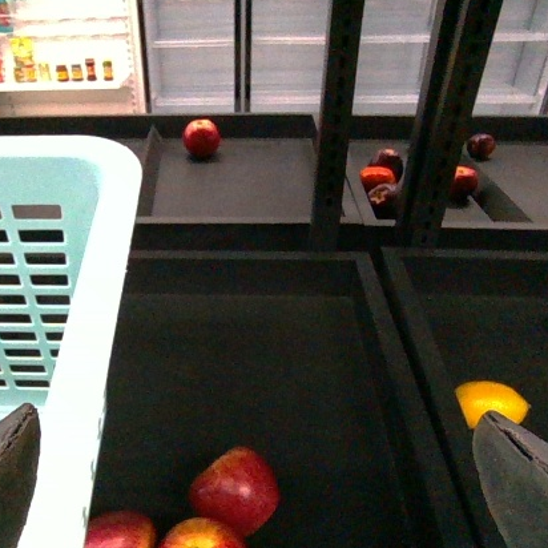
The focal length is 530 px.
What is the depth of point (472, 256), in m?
0.816
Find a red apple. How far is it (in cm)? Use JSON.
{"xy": [237, 494], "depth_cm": 47.9}
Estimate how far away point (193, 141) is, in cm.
139.8
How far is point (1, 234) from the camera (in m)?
0.291
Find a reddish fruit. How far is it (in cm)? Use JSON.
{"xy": [202, 136], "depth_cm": 139.3}
